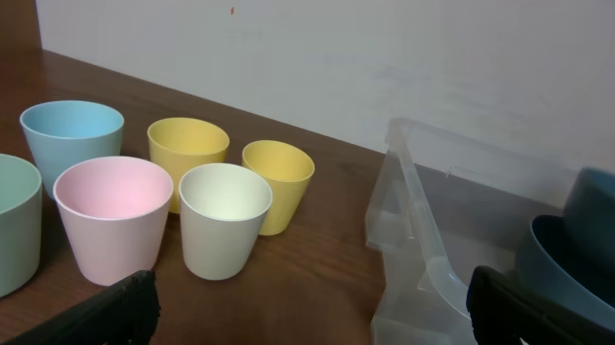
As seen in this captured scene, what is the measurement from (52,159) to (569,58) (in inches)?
27.41

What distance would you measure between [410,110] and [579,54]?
26.4cm

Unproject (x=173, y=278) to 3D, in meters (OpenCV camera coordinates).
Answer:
(-0.116, 0.092, 0.281)

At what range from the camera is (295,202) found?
34.0 cm

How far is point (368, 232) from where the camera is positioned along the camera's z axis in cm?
40.2

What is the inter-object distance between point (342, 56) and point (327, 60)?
27mm

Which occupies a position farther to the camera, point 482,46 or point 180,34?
point 180,34

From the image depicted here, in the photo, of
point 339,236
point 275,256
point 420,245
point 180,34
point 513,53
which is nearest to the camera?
point 420,245

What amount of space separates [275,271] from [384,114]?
1.267 ft

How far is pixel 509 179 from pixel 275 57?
41.4cm

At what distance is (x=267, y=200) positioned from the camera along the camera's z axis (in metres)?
0.27

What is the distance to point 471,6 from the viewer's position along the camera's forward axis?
0.49 metres

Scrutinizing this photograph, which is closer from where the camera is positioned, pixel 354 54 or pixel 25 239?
pixel 25 239

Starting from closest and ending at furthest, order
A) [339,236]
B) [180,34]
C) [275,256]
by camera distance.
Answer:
[275,256] → [339,236] → [180,34]

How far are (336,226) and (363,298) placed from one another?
0.11m

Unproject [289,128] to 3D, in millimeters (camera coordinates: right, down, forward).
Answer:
(-34, -84, 624)

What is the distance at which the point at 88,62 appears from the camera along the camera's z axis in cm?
63.5

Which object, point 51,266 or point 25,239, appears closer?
point 25,239

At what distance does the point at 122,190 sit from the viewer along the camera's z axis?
274mm

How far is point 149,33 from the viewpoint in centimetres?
59.0

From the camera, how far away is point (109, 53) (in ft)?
2.03

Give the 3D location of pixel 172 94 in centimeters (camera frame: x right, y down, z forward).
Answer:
(-25.7, -14.9, 61.6)

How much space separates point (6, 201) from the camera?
246mm
